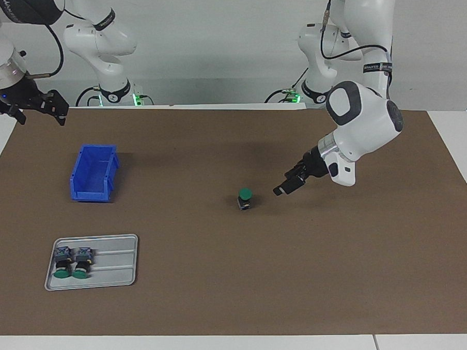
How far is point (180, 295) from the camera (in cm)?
83.9
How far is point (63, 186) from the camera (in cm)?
102.2
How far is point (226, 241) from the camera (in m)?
0.927
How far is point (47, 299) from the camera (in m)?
0.825
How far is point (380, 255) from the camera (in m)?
0.907
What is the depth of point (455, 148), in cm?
115.6
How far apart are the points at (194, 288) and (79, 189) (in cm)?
46.4
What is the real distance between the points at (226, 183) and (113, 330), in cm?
52.6
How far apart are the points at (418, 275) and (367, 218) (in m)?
0.198
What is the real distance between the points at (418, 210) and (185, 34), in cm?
132.8
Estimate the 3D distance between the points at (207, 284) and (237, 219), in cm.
21.4
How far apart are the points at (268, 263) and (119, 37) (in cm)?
87.5
